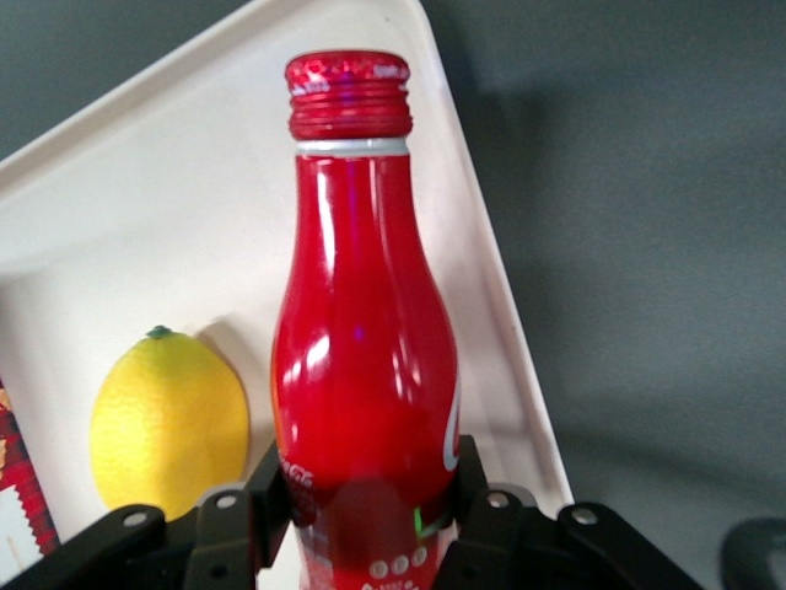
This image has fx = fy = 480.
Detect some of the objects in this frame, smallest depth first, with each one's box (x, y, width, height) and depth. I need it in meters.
- black plastic part: [721, 519, 65, 71]; 0.152 m
- yellow lemon: [90, 326, 159, 194]; 0.163 m
- white plastic tray: [0, 0, 571, 540]; 0.200 m

